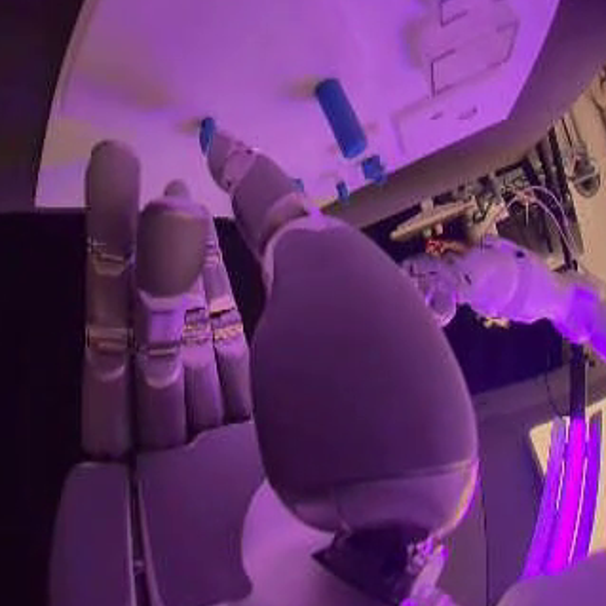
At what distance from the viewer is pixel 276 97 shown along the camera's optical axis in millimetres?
135

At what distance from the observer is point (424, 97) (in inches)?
7.14

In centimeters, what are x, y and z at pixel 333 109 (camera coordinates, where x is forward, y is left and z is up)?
(12.2, -1.9, 8.3)

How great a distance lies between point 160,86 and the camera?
0.303 ft

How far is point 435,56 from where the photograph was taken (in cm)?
11.4

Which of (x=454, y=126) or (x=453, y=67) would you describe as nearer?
(x=453, y=67)

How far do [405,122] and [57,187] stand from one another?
0.300 metres

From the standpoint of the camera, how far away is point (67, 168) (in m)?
0.106

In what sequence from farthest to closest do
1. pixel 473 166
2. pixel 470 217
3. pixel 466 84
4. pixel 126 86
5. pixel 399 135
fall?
pixel 470 217 > pixel 473 166 > pixel 399 135 > pixel 466 84 > pixel 126 86

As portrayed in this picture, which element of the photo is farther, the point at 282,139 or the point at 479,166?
the point at 479,166

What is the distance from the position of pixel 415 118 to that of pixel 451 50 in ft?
0.339

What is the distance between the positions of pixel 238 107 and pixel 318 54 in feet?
0.176

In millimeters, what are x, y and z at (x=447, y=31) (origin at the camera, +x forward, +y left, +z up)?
(100, -88, 119)

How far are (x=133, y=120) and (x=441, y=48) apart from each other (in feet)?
0.597

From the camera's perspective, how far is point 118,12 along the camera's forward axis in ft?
0.167

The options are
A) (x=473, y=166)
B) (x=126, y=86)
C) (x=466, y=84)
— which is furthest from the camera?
(x=473, y=166)

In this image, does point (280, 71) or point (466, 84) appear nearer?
point (280, 71)

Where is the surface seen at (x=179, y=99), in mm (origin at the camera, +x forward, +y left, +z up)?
(106, 64, 86)

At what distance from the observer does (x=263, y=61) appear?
106 millimetres

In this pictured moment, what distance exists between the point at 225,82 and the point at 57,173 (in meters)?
0.120

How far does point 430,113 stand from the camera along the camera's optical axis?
202 millimetres

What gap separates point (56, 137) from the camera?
81 mm

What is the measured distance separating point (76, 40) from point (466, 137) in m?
0.450
